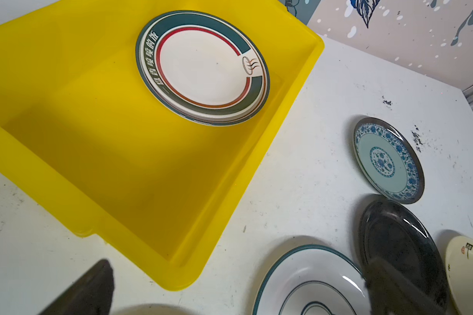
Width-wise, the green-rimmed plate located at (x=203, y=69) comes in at 192 millimeters.
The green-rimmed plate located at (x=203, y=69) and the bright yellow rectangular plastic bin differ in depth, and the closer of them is the bright yellow rectangular plastic bin.
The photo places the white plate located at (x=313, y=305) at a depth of 292 millimeters.
